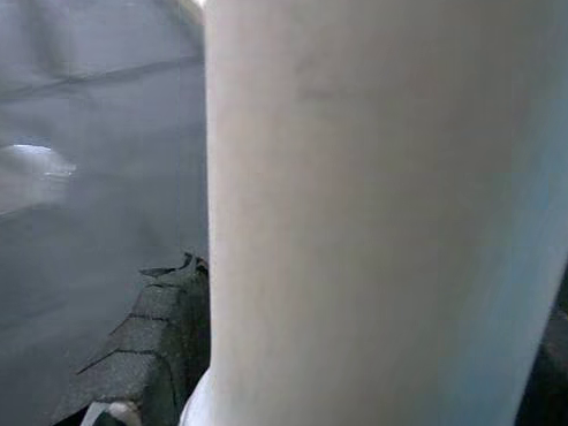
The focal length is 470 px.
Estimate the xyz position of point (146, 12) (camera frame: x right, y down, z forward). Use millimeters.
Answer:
(-132, -193, 465)

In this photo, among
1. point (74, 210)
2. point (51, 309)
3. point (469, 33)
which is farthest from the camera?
point (74, 210)

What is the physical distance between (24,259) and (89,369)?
7.37 inches

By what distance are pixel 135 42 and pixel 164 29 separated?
3.5 centimetres

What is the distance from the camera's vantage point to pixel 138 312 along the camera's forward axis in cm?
7.6

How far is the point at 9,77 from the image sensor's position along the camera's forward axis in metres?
0.37

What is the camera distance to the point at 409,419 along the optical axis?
5.1 centimetres

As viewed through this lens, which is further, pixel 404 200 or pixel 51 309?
pixel 51 309

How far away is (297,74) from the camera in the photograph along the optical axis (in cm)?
4.2

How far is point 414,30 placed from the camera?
1.51 inches

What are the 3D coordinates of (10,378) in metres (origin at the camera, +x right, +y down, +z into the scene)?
(-0.104, 0.063, 0.180)

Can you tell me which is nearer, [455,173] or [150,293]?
[455,173]

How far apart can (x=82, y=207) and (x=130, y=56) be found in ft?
0.61

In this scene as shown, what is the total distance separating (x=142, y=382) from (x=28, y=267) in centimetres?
19.0

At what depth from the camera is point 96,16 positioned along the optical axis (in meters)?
0.46

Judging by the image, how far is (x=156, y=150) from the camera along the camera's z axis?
29.5 cm

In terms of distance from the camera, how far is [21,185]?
267mm

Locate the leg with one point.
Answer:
[383,238]
